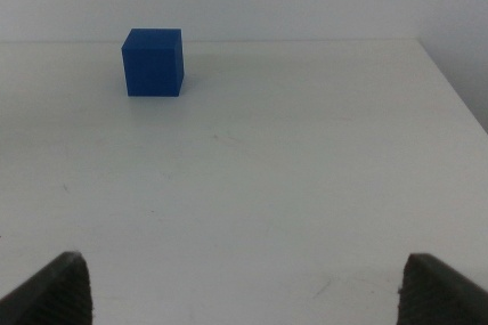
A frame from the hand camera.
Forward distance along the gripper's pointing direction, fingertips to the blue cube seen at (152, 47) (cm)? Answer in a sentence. In the gripper's forward direction, the gap from the tips to the blue cube seen at (152, 47) measures 39.2 centimetres.
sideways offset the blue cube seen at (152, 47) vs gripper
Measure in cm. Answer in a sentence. Measured left/right from the fingertips, the blue cube seen at (152, 47) sits 7.2 centimetres left.
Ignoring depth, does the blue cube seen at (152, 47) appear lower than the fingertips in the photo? No.
